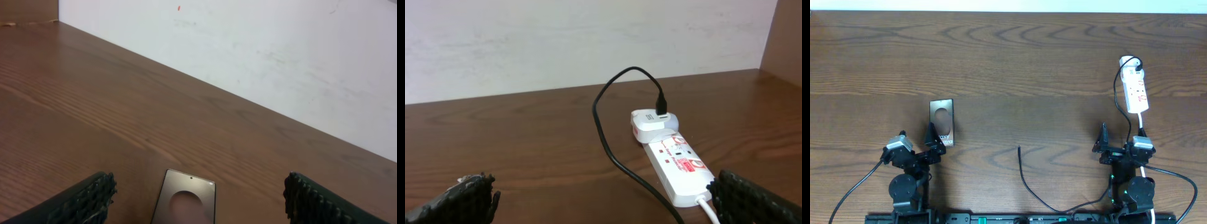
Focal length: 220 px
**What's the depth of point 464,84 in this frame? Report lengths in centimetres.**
Looks like 57.7 centimeters.

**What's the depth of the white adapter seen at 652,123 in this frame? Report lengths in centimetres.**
Looks like 35.4 centimeters.

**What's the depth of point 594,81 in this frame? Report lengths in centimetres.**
Looks like 63.5 centimeters.

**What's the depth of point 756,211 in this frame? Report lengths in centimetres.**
Looks like 7.2 centimeters.

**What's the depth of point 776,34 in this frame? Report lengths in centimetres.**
Looks like 62.1 centimeters.

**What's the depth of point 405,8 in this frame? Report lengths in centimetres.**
Looks like 47.6 centimeters.

